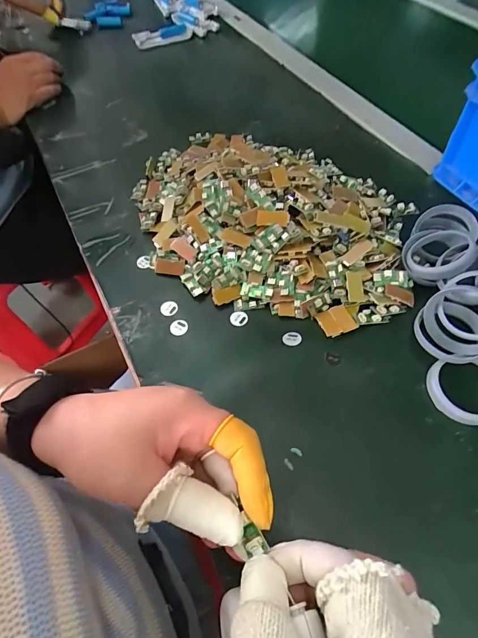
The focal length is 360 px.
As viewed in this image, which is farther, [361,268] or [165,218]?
[165,218]

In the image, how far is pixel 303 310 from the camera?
1.132 ft

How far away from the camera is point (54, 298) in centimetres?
131.4

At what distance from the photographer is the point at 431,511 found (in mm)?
264

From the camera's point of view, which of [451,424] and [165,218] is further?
[165,218]

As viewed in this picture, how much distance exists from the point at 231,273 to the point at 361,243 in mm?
132

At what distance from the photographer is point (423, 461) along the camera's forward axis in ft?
0.919

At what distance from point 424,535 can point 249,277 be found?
0.822ft

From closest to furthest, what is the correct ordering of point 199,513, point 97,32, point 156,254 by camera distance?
point 199,513, point 156,254, point 97,32

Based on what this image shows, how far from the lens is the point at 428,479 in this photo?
0.274 meters

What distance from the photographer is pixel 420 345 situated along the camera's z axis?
32.4cm

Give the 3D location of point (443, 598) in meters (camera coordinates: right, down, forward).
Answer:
(0.132, 0.181, 0.236)

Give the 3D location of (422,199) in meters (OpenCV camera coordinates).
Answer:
(0.223, -0.145, 0.442)

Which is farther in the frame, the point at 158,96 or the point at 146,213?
the point at 158,96

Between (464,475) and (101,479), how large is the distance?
258 millimetres

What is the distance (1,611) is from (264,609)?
4.09 inches

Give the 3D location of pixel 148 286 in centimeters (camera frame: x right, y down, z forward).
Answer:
(-9.3, -3.3, 37.3)

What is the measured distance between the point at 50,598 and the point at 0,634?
0.021 m

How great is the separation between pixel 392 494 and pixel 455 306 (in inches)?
6.90

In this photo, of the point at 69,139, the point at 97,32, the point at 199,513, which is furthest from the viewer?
the point at 97,32

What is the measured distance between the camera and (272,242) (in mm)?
363

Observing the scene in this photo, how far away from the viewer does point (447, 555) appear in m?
0.249

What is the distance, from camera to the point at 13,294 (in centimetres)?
80.8
